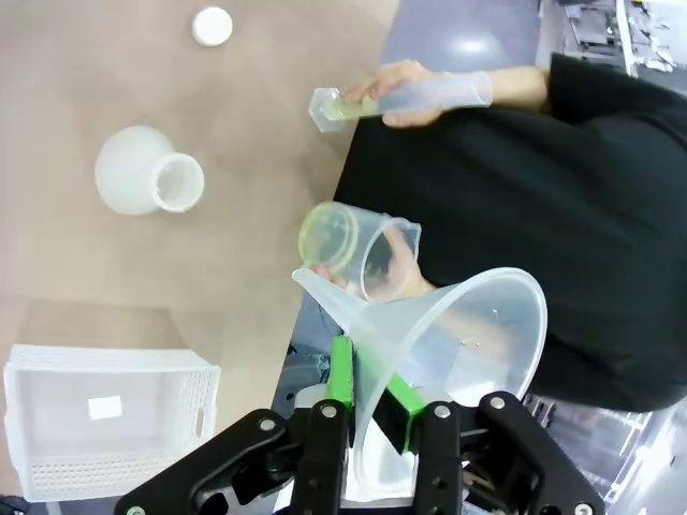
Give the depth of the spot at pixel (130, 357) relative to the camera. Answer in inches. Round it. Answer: It's 17in away.
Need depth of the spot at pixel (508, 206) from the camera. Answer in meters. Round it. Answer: I'd estimate 0.46m.
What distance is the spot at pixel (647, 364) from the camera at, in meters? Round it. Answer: Maybe 0.36m.
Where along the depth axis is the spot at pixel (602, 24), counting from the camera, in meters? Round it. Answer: The camera is 3.71m from the spot at pixel (602, 24).
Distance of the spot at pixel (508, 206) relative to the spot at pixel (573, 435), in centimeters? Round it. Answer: It's about 666cm.
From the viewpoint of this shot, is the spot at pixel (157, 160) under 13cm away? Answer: No
